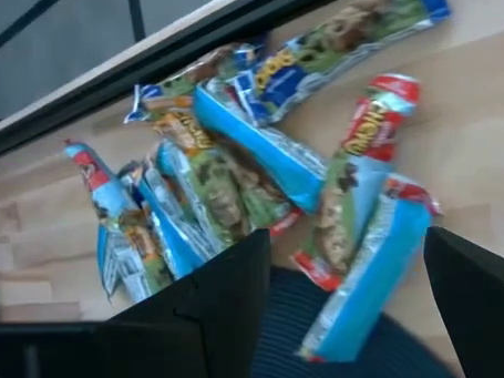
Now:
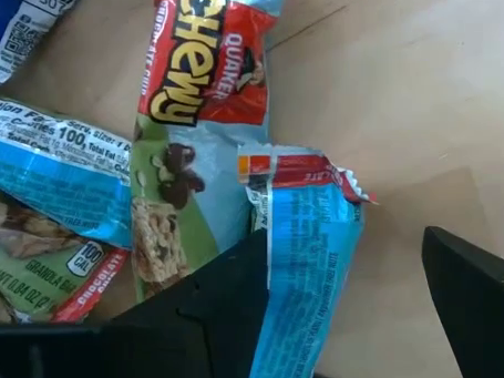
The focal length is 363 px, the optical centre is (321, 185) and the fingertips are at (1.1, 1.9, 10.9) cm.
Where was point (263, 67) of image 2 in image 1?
[397, 136]
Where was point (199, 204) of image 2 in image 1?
[354, 192]
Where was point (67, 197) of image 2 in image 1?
[290, 177]
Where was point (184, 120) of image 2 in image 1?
[357, 153]
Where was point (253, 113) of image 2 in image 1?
[386, 156]
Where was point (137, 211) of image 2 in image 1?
[325, 189]
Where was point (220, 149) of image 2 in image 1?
[369, 169]
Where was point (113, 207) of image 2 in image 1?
[308, 187]
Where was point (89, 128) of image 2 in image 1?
[307, 149]
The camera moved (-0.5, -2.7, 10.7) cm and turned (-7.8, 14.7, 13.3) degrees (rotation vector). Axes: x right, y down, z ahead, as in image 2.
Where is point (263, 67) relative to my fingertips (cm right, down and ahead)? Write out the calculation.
Match in image 1: (397, 136)
Lens distortion: small
Corrected for the turn = (397, 136) rotated by (7.8, -14.7, -13.3) degrees = (285, 80)
Shift in x = 285 - 263 = 22 px
Pixels from centre = 285 - 321 = -36 px
Depth = (focal length * move right - pixels from centre * move ahead) / shift = (363 * (-0.5) - (-36) * 10.7) / 22 = (-181.5 - (-385.2)) / 22 = 203.7 / 22 = 9.3 cm
Right of the camera = (x - centre x) * depth / focal length = (263 - 321) * 9.3 / 363 = -1.5 cm
Down from the camera = (y - centre y) * depth / focal length = (67 - 185) * 9.3 / 363 = -3.0 cm
Offset = (right, down, depth) - fingertips = (-1.5, -3.0, 9.3) - (1.1, 1.9, 10.9) = (-2.6, -4.9, -1.6) cm
Would the fingertips close on that exact spot? no
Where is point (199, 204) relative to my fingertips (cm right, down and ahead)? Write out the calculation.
Match in image 1: (354, 192)
Lens distortion: small
Corrected for the turn = (354, 192) rotated by (7.8, -14.7, -13.3) degrees = (256, 145)
Shift in y = 145 - 204 = -59 px
Pixels from centre = 145 - 185 = -40 px
Depth = (focal length * move down - pixels from centre * move ahead) / shift = (363 * (-2.7) - (-40) * 10.7) / (-59) = (-980.1 - (-428)) / (-59) = -552.1 / (-59) = 9.4 cm
Right of the camera = (x - centre x) * depth / focal length = (199 - 321) * 9.4 / 363 = -3.2 cm
Down from the camera = (y - centre y) * depth / focal length = (204 - 185) * 9.4 / 363 = 0.5 cm
Offset = (right, down, depth) - fingertips = (-3.2, 0.5, 9.4) - (1.1, 1.9, 10.9) = (-4.3, -1.4, -1.5) cm
Would the fingertips close on that exact spot? no
